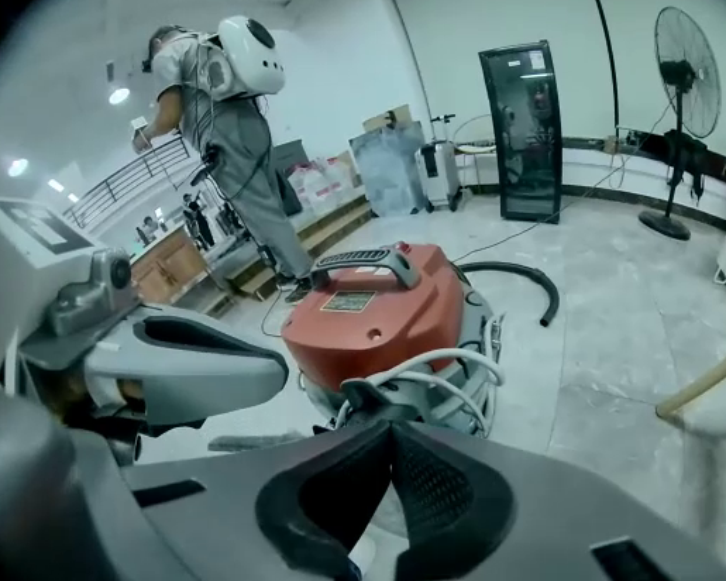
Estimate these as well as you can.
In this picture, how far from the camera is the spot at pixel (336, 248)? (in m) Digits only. 1.84
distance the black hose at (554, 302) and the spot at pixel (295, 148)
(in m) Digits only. 3.05
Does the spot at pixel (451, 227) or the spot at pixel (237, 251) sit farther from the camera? spot at pixel (237, 251)
